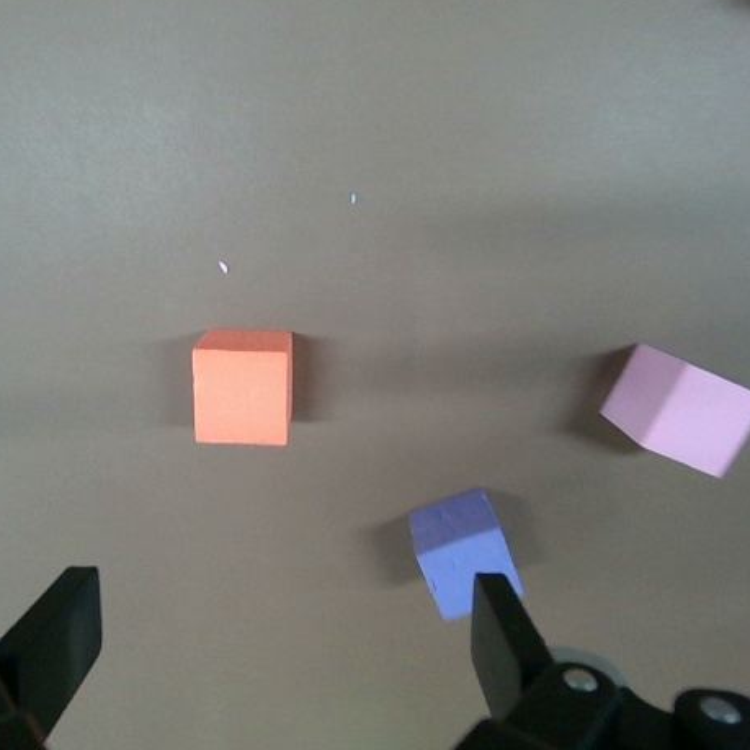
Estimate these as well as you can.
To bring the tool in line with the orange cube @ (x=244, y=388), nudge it left.
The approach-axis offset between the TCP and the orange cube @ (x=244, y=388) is 24 cm.
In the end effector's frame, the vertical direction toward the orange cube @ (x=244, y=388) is up.
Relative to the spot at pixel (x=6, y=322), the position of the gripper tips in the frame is lower.
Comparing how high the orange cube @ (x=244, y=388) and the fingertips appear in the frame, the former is higher.
